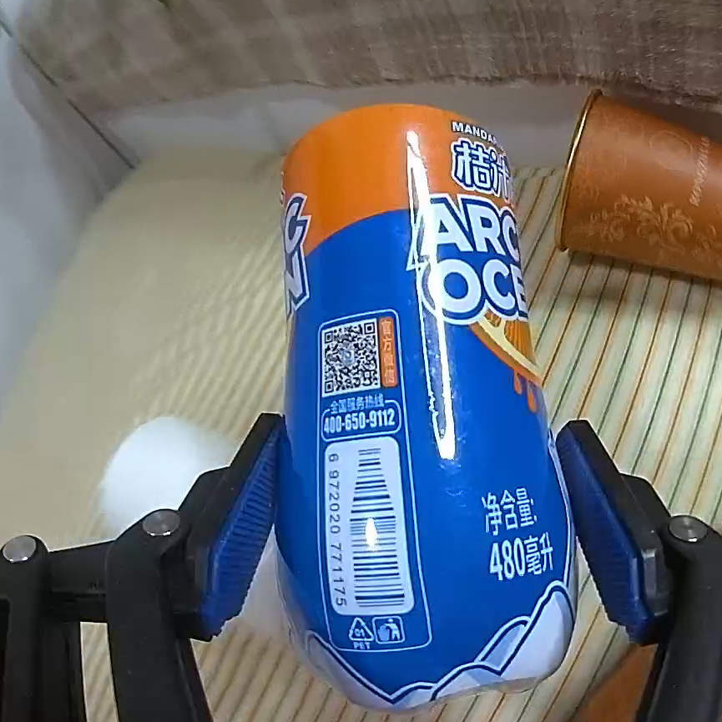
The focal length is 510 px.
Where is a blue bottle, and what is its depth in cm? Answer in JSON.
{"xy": [415, 402], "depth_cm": 8.5}
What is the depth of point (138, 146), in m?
0.421
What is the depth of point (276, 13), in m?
0.225
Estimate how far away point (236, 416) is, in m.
0.245
